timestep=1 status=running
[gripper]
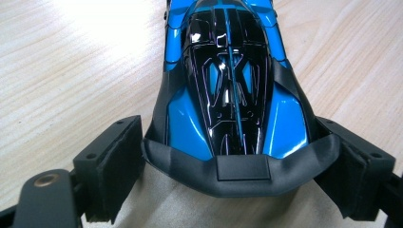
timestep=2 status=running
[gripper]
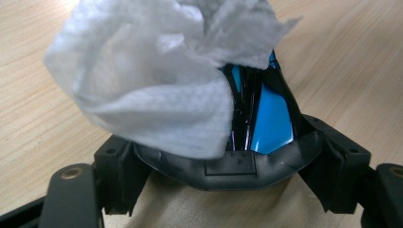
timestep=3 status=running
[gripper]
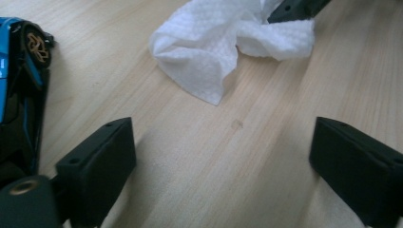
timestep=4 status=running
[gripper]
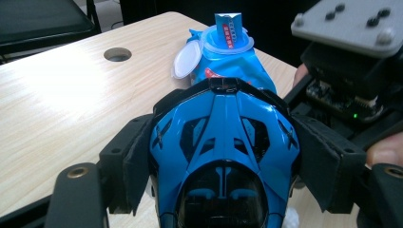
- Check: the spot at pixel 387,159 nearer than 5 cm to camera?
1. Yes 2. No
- 2.
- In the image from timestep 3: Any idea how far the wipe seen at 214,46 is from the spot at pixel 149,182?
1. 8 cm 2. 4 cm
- 1.
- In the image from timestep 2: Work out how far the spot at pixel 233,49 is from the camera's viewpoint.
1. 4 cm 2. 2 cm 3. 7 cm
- 3.
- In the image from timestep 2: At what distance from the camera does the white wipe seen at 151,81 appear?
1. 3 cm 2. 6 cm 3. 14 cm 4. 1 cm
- 2.
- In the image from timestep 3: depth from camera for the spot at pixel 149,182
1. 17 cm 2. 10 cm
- 2.
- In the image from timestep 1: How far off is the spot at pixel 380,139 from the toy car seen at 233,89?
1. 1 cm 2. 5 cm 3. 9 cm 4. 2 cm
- 3.
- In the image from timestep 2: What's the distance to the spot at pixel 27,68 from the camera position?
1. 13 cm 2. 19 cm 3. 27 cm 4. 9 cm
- 1.
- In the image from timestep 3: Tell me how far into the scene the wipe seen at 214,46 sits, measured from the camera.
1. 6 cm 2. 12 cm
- 2.
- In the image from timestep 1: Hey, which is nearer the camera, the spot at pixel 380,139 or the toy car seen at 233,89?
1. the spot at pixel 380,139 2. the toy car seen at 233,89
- 2.
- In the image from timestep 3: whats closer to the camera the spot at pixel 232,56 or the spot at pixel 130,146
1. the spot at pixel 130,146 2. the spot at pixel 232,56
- 1.
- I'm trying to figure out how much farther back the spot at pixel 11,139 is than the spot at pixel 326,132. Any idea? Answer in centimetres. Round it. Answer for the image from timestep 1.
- 3 cm.
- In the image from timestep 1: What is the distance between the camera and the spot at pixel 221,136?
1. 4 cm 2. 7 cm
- 2.
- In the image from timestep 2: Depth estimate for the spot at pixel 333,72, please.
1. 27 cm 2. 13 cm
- 2.
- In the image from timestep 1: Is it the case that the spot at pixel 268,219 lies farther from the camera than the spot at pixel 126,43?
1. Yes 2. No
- 2.
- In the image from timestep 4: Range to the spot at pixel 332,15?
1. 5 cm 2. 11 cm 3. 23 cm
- 2.
